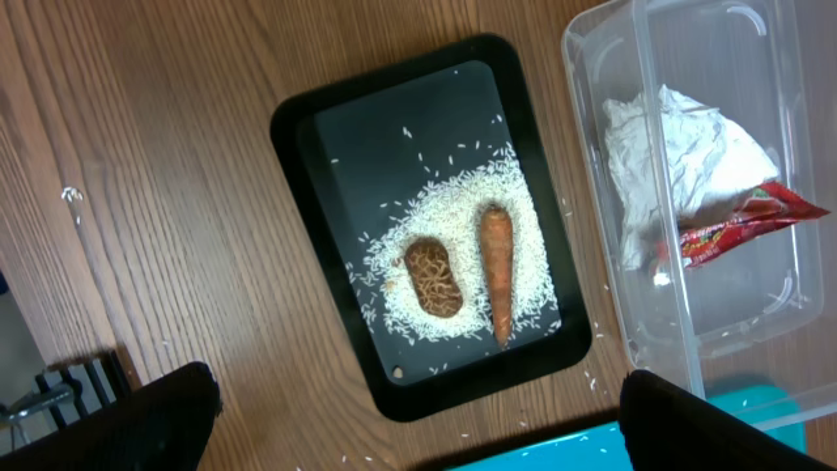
Give the horizontal offset in the image from the fingertips to the carrot at (495, 226). Measure in millimetres.
right: 59

Measured only along the gripper's pointing direction, how far away from the fingertips is the carrot at (495, 226)? Measure in millimetres. Number only.
234

